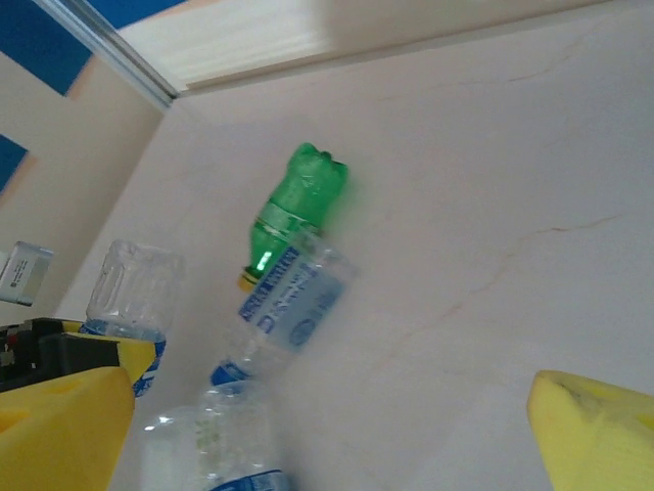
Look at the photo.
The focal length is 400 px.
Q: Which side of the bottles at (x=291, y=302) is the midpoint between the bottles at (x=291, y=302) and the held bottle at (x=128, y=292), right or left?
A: left
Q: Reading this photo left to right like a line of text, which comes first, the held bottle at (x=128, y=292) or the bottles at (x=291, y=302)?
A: the held bottle
